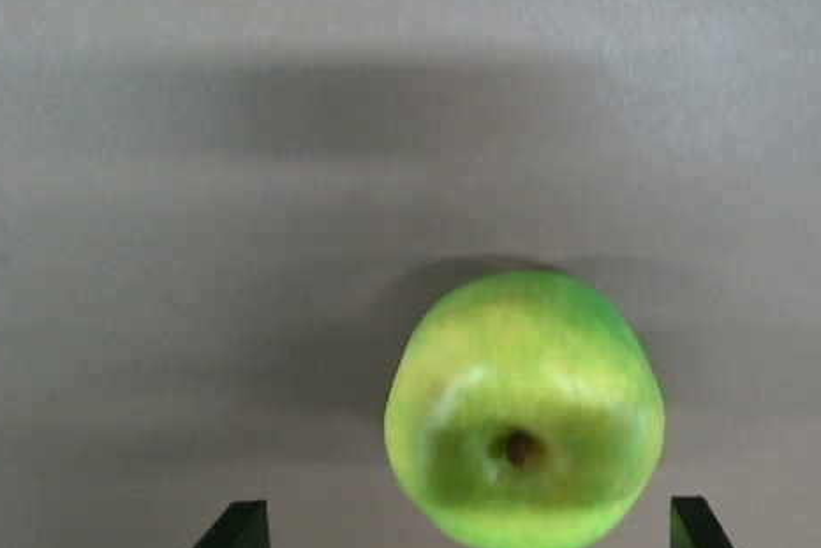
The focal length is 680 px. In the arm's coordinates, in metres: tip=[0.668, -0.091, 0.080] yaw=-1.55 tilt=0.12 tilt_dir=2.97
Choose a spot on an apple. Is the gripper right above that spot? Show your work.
Apple: at (524, 409)
Spot straight below the gripper: (475, 473)
Offset right in the image ≈ 0.012 m
Offset up in the image ≈ 0.019 m
Image right, in the arm's axes = (cos(yaw), sin(yaw)) = (cos(-1.55), sin(-1.55)) = (0.021, -1.000)
Image up, in the arm's axes = (-sin(yaw), cos(yaw)) = (1.000, 0.021)
Move = offset right × image right + offset up × image up = 0.012 × (0.021, -1.000) + 0.019 × (1.000, 0.021) = (0.019, -0.012) m
Goal = tip + move = (0.668, -0.091) + (0.019, -0.012) = (0.687, -0.103) m
Distance to move = √(0.019² + (-0.012)²) = 0.022 m
Lined up (within 0.02 m)? 0.022 ≥ 0.02, so no
